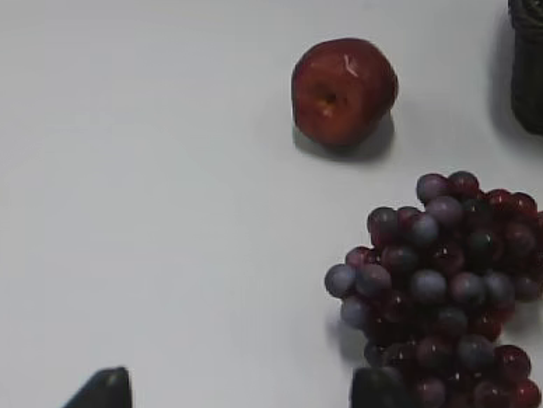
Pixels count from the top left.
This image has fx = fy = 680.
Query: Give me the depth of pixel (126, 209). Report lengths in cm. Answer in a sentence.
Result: Its depth is about 45.4 centimetres.
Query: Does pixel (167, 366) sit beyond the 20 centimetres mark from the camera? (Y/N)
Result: Y
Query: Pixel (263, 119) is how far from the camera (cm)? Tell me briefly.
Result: 52.0 centimetres from the camera.
